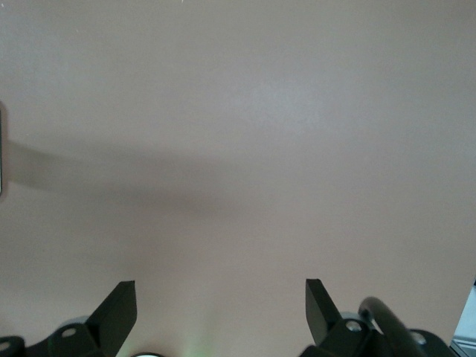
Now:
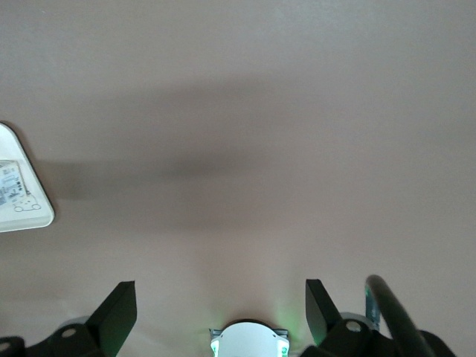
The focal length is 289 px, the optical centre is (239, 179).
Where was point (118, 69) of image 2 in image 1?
[120, 91]
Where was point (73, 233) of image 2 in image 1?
[9, 219]
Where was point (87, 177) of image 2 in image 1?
[51, 169]
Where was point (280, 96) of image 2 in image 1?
[241, 151]
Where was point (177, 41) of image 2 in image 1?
[175, 86]
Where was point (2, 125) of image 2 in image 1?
out of view
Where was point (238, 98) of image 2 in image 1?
[209, 143]
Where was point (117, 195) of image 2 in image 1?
[73, 193]
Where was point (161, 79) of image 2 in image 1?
[153, 110]
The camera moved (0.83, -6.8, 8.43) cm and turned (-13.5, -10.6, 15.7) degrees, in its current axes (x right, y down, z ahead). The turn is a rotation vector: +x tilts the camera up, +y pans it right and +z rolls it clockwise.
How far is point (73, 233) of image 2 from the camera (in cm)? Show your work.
Match in image 1: (9, 219)
Lens distortion: small
With the camera's turn undone = (9, 219) rotated by (13.5, 10.6, -15.7) degrees = (97, 197)
Disparity in y = 197 − 233 = -36 px
Pixels from centre = 197 − 179 = 18 px
Depth = (focal length × move down − pixels from centre × move ahead) / disparity = (289 × (-6.8) − 18 × 8.43) / (-36) = (-1965.2 − 151.74) / (-36) = -2116.94 / (-36) = 58.8 cm
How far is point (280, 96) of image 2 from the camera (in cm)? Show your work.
Match in image 1: (241, 151)
Lens distortion: small
With the camera's turn undone = (241, 151) rotated by (13.5, 10.6, -15.7) degrees = (278, 72)
Disparity in y = 72 − 96 = -24 px
Pixels from centre = 72 − 179 = -107 px
Depth = (focal length × move down − pixels from centre × move ahead) / disparity = (289 × (-6.8) − (-107) × 8.43) / (-24) = (-1965.2 − (-902.01)) / (-24) = -1063.19 / (-24) = 44.3 cm
